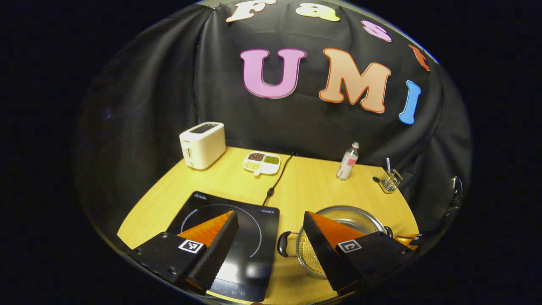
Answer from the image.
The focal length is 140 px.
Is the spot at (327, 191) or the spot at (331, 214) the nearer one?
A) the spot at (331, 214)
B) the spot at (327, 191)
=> A
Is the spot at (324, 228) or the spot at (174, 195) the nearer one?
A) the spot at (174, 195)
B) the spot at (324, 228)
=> B
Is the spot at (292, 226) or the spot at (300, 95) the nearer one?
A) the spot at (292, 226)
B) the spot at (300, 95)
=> A
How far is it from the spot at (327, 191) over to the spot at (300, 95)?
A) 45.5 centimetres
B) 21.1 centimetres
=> A
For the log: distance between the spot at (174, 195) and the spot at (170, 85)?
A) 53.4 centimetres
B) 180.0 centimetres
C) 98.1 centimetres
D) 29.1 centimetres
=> A
